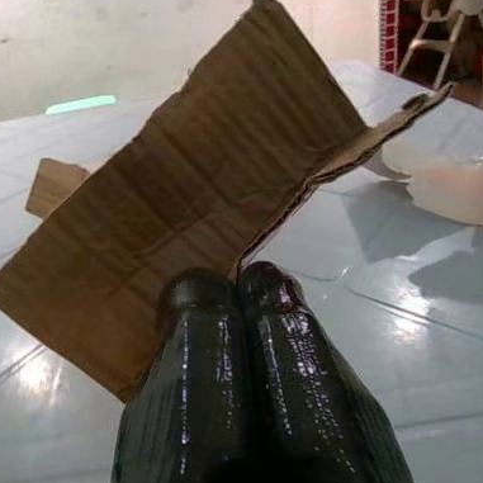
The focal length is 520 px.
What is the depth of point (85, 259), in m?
0.144
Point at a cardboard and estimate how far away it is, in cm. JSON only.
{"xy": [260, 126], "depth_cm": 14.6}
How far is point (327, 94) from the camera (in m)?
0.145
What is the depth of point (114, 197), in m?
0.145
